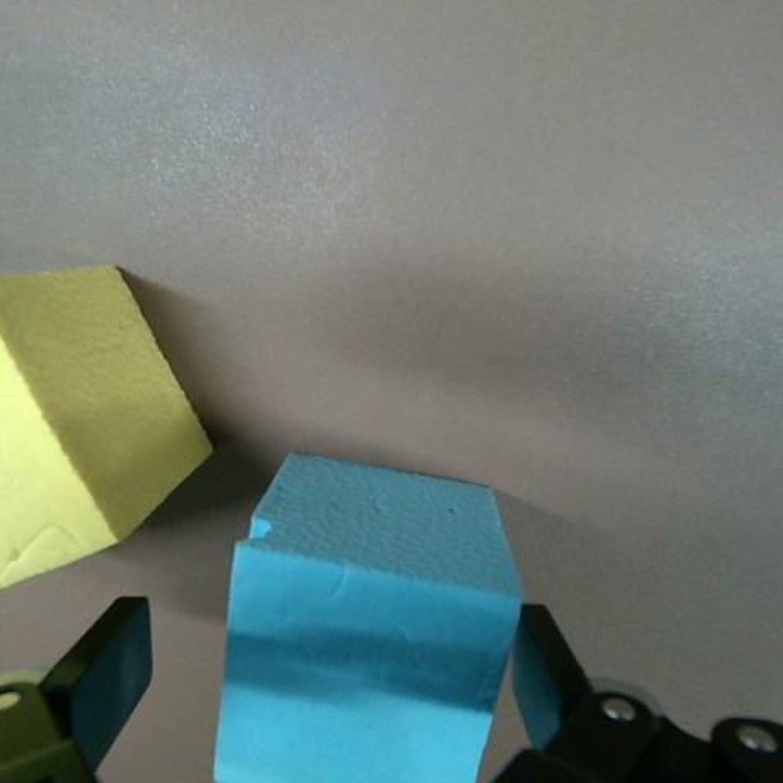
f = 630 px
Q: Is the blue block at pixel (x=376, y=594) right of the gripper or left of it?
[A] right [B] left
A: [A]
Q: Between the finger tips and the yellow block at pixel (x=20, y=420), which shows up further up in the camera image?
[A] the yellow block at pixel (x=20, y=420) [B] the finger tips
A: [A]
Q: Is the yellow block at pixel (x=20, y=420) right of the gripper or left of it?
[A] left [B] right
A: [A]
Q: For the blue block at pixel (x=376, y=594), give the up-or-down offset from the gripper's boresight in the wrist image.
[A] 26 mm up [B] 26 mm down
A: [A]
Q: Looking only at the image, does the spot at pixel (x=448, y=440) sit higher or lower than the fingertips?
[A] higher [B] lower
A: [A]
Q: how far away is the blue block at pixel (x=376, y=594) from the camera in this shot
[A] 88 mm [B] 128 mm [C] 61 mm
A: [B]
